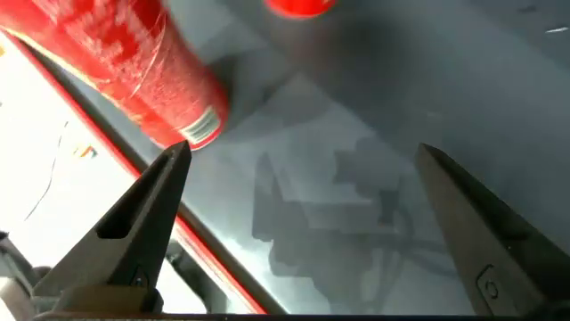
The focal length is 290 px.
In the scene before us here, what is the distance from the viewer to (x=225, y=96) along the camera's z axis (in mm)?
224

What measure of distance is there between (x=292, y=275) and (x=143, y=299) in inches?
5.97

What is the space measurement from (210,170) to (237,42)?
106 millimetres

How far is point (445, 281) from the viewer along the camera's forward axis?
20.0 cm

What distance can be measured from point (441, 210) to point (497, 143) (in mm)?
164

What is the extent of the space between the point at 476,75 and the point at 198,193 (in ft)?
0.79

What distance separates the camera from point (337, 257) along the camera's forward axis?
0.20m

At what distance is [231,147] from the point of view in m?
0.22

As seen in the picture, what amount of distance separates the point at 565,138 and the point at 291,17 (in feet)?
0.76

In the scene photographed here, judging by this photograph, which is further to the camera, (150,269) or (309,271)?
(309,271)

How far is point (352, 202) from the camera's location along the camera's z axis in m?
0.21

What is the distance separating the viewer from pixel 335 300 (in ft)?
0.65

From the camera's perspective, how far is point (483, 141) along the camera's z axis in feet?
0.73

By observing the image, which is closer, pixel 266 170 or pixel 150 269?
pixel 150 269

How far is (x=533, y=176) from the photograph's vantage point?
214 millimetres

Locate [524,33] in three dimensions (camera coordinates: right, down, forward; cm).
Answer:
(20.8, -10.8, 24.9)

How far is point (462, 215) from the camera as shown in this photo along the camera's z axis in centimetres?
9.1

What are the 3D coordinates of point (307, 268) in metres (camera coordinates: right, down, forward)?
(0.017, 0.076, 0.203)

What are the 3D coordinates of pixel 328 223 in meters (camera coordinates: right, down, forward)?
(0.033, 0.046, 0.211)

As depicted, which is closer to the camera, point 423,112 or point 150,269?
point 150,269

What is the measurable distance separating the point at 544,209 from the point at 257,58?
0.792 ft
